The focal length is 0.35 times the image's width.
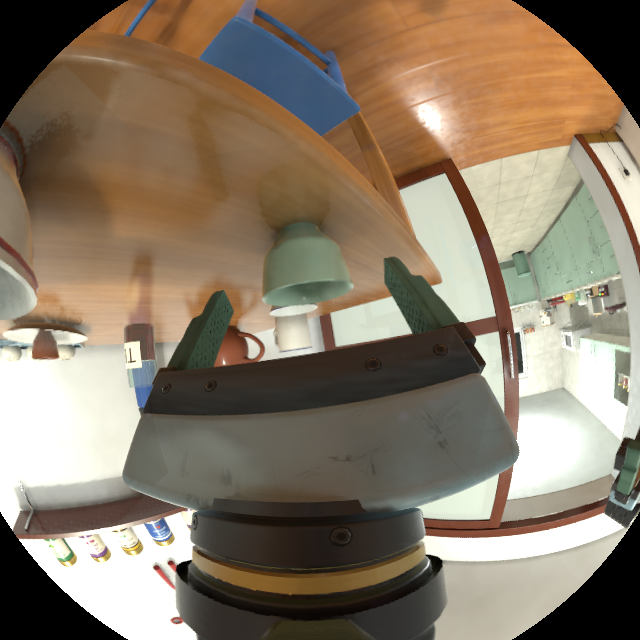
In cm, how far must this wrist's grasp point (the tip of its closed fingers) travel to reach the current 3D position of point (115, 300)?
25.0

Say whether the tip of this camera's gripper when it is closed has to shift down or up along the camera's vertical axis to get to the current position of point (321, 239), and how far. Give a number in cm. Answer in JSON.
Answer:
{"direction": "up", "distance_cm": 2.8}

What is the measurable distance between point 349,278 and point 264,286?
0.056 metres

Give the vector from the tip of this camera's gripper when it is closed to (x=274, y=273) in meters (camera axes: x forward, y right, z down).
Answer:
(-0.015, -0.017, -0.005)

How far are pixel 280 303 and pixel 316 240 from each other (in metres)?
0.063

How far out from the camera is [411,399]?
0.049 m

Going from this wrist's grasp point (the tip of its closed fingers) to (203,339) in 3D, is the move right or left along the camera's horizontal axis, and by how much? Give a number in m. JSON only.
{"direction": "left", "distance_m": 0.053}

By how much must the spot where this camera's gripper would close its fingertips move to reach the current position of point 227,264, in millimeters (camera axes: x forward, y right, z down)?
(45, -76, -29)

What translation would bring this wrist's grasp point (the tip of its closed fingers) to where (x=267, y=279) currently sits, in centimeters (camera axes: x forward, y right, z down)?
(-1.0, -2.3, -0.2)

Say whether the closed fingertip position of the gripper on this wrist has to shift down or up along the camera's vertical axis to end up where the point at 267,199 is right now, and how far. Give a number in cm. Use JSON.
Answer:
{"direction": "up", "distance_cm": 4.7}

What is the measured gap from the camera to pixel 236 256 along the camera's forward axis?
184 millimetres

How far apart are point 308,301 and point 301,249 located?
0.064 m

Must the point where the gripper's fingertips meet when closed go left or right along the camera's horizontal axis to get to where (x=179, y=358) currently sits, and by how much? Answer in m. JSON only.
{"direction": "left", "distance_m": 0.059}

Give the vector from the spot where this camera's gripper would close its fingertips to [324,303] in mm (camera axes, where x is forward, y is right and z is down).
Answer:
(319, 21, -11)

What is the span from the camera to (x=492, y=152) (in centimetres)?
72.5

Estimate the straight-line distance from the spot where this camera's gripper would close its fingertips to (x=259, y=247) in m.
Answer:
0.060

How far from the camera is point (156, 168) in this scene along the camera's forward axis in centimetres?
6.7

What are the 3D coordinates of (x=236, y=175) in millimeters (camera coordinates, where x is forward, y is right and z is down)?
(91, -42, -72)

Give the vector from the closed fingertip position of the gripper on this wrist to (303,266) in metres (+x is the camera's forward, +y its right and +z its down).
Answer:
(-0.021, 0.001, -0.008)

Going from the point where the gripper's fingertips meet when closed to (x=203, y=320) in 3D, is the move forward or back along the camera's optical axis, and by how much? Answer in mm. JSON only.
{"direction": "back", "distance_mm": 30}
